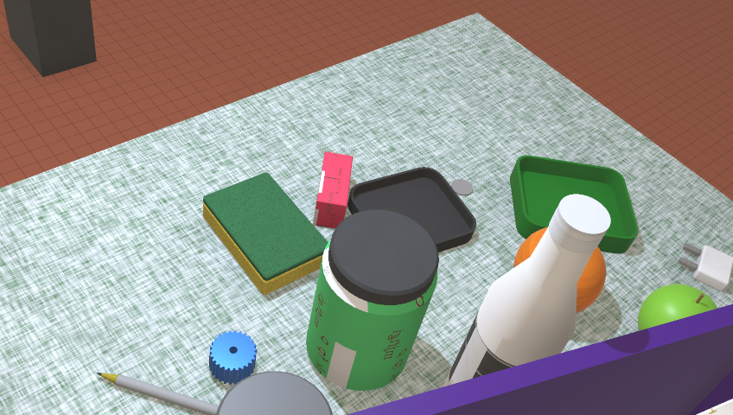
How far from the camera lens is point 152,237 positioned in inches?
25.93

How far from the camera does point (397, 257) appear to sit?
52.3 centimetres

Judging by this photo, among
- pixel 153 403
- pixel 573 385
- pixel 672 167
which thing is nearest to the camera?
pixel 573 385

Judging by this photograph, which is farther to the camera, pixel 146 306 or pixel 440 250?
pixel 440 250

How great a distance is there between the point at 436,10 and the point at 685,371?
7.545 ft

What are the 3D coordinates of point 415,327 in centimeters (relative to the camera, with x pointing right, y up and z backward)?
(3.5, -8.5, -54.6)

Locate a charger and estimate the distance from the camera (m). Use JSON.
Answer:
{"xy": [710, 266], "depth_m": 0.730}

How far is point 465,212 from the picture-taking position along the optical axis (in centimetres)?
72.7

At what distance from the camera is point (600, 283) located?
0.638 m

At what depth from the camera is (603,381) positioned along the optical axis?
46.2 centimetres

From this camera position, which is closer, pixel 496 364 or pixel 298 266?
pixel 496 364

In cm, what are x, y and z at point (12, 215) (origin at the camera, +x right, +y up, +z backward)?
(-30.0, -0.7, -64.9)

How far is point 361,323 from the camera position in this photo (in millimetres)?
522

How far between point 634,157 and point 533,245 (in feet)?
0.878

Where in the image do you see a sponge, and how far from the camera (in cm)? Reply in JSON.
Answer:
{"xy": [264, 232], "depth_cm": 65.0}

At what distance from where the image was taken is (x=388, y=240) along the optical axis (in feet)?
1.745

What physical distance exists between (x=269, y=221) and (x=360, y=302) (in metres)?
0.174

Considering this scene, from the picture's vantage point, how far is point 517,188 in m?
0.756

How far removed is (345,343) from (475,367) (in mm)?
94
